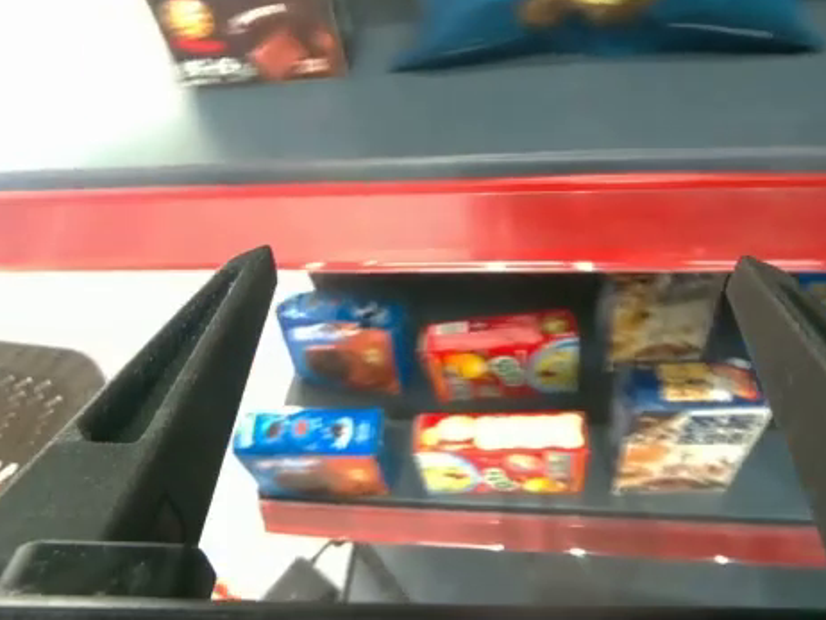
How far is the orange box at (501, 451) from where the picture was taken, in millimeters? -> 526 mm or so.
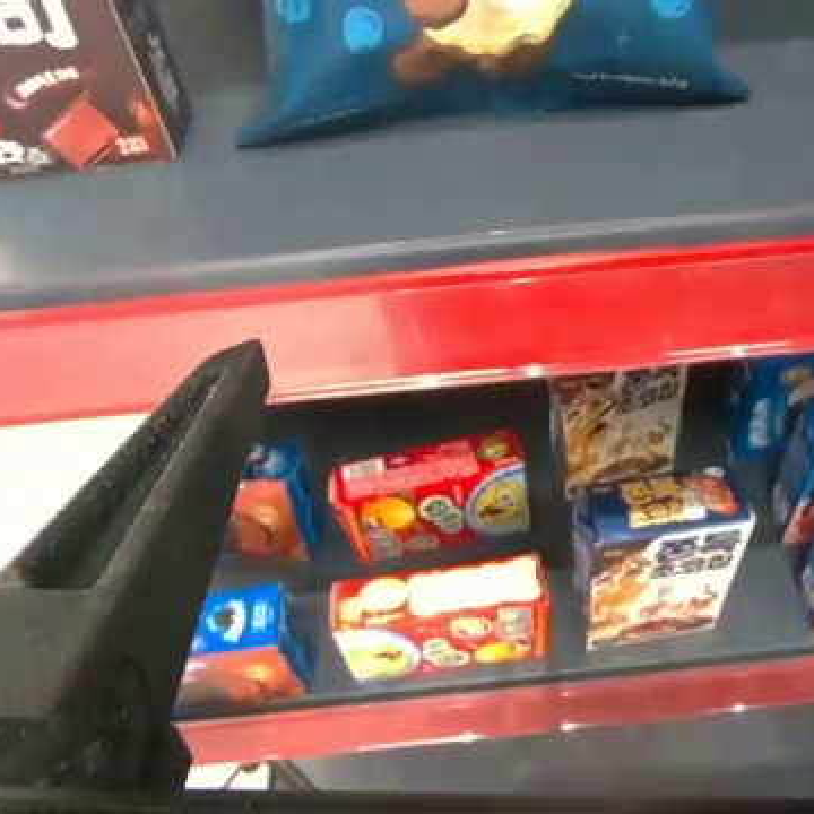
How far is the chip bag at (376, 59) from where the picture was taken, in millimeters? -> 262 mm or so.
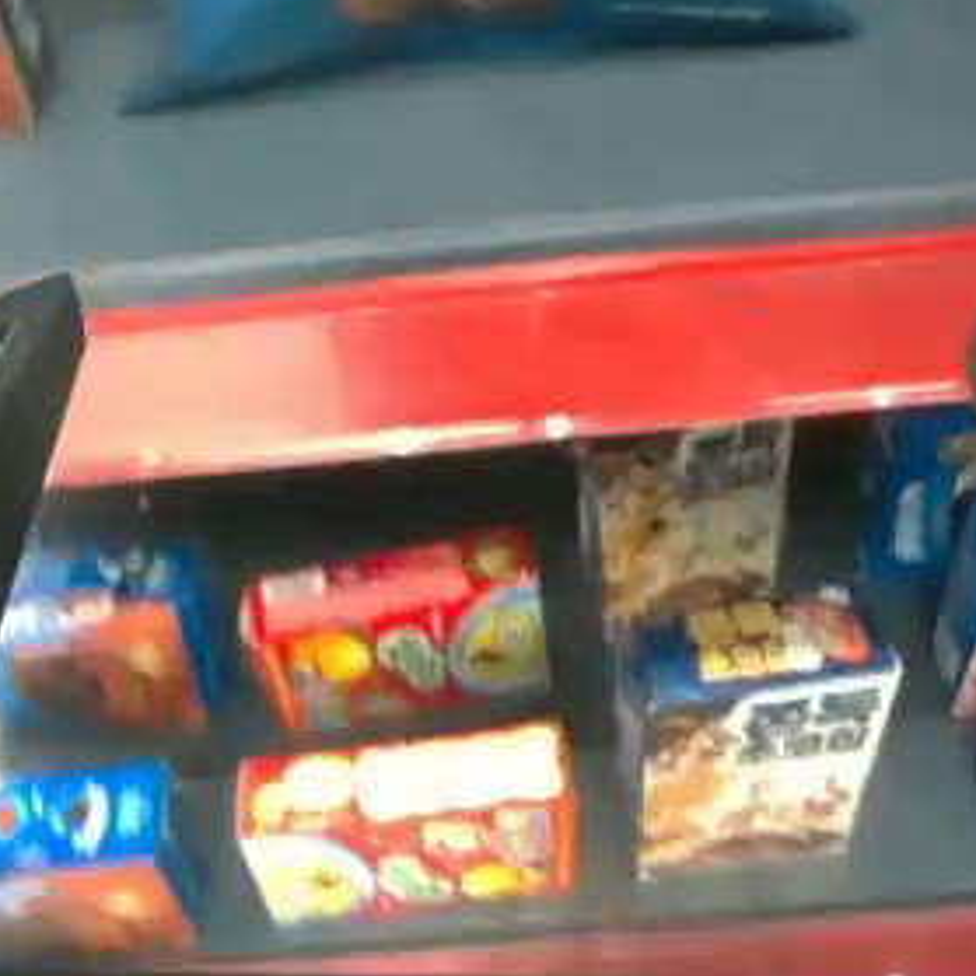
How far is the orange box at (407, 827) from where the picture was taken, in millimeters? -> 525 mm or so.
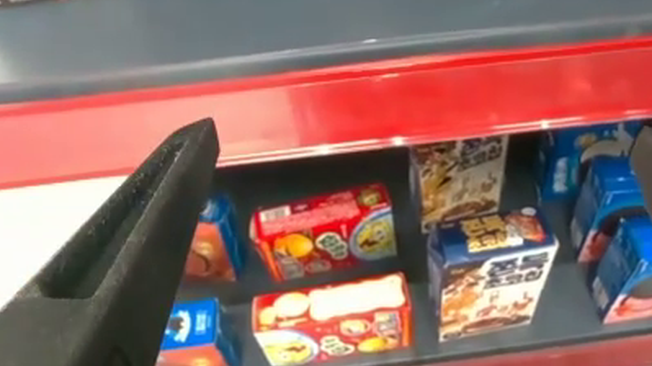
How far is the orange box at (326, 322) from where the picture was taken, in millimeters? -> 525 mm or so.
